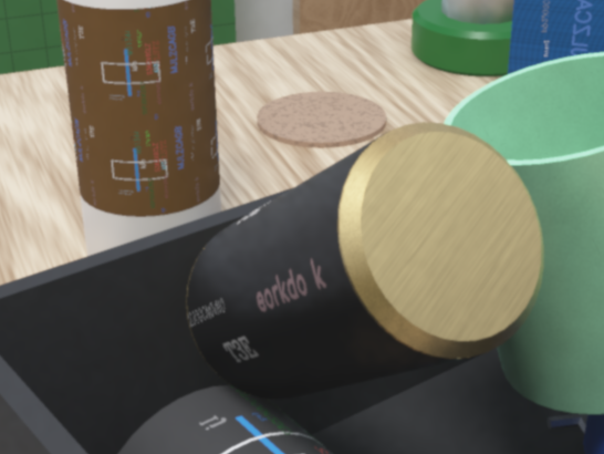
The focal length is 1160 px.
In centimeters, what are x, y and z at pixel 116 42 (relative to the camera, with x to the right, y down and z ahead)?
(-8.8, -8.8, 55.5)

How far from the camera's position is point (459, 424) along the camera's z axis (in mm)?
504

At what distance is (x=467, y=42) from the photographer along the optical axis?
864mm

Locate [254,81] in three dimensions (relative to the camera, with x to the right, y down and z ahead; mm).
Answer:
(-35, -109, 874)

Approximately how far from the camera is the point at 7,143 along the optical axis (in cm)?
77.9

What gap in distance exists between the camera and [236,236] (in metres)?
0.38

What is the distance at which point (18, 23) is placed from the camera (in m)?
1.88

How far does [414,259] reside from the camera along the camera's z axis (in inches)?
12.01

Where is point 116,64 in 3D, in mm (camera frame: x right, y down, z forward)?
(-89, -78, 560)

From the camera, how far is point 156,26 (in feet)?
1.82

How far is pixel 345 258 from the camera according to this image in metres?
0.30

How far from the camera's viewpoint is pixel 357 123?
0.79m
